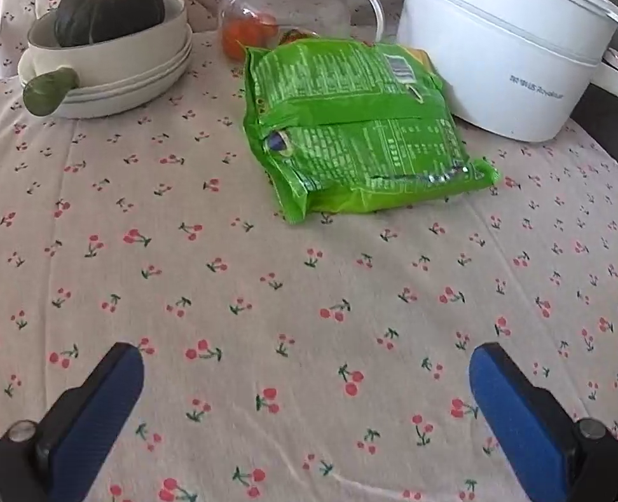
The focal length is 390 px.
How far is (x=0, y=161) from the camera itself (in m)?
0.240

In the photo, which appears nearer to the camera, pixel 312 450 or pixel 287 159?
pixel 312 450

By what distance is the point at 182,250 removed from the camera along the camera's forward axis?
225mm

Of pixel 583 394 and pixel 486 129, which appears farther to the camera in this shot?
pixel 486 129

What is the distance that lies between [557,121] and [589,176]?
0.080 metres

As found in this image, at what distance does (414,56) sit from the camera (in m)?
0.302

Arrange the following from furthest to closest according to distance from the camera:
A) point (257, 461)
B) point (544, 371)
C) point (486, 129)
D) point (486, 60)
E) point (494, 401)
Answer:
1. point (486, 129)
2. point (486, 60)
3. point (544, 371)
4. point (257, 461)
5. point (494, 401)

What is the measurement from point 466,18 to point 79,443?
35.7 centimetres

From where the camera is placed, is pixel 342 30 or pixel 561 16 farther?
pixel 342 30

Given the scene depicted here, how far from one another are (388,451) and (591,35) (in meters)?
0.349

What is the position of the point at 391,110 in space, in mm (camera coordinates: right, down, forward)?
(60, -102, 266)

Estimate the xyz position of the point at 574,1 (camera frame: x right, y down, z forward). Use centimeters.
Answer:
(20.8, -19.1, 20.4)

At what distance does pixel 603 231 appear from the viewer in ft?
0.969

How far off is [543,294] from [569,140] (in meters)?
0.255

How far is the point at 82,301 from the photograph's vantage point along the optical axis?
0.192 metres

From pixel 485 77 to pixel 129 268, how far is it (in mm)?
314

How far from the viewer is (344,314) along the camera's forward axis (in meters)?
0.217

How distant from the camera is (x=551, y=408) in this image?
7.2 cm

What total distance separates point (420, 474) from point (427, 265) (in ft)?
0.432

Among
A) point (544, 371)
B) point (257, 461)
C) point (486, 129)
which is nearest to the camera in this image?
point (257, 461)

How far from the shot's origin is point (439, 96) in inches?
11.63

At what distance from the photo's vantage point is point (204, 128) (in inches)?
11.49

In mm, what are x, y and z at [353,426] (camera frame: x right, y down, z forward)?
(22, 87, 179)
